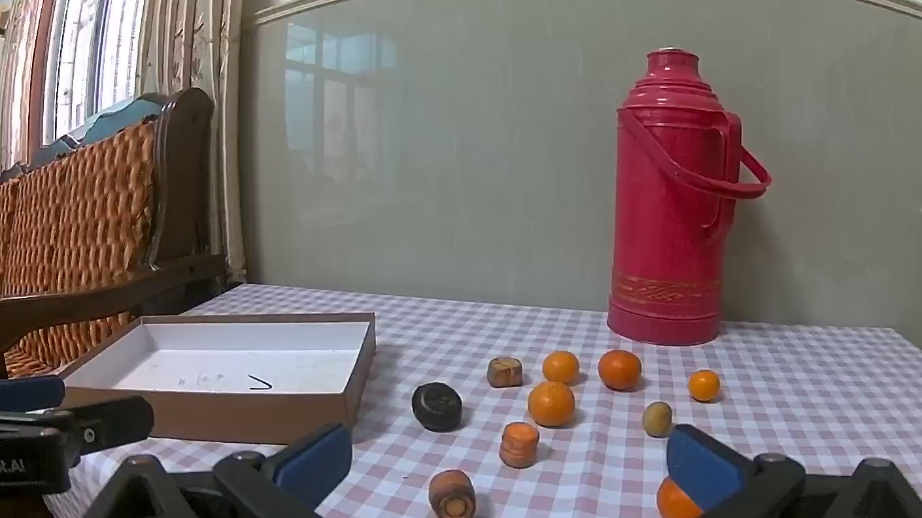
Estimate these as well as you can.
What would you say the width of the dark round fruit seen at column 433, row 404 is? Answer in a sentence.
Side to side, the width of the dark round fruit seen at column 433, row 404 is about 40 millimetres.
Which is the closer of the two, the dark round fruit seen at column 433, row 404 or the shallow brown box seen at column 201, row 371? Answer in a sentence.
Comparing the dark round fruit seen at column 433, row 404 with the shallow brown box seen at column 201, row 371, the nearer to the camera is the dark round fruit.
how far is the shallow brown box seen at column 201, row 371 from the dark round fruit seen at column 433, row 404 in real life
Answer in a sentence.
Measured point to point, the dark round fruit seen at column 433, row 404 and the shallow brown box seen at column 201, row 371 are 292 millimetres apart.
